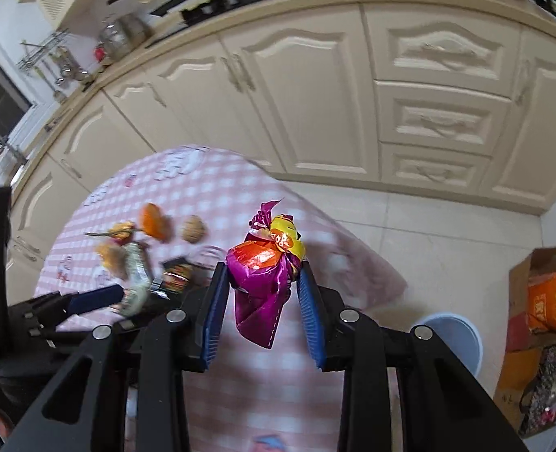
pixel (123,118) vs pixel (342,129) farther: pixel (123,118)
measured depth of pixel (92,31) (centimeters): 100
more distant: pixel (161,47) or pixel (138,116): pixel (138,116)
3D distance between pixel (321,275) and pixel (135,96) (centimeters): 115
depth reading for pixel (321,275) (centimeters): 18
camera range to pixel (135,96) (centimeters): 88
